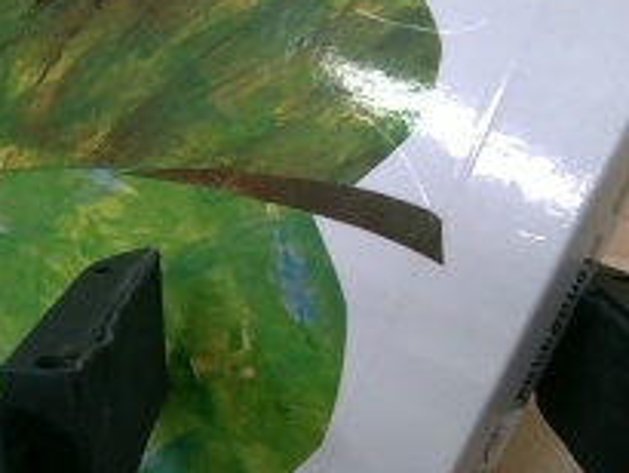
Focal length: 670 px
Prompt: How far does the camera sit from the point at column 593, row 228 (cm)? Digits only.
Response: 7.9

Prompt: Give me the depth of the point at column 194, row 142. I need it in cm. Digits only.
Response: 9.7

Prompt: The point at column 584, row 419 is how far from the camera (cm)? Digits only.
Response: 8.4

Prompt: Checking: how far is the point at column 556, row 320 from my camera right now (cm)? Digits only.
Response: 8.1

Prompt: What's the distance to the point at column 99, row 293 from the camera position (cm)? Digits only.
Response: 8.0

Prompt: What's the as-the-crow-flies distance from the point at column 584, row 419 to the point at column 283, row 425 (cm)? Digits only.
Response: 3.8

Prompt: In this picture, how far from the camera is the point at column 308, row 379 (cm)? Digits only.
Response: 8.5

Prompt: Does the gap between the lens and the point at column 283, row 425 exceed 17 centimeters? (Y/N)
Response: N

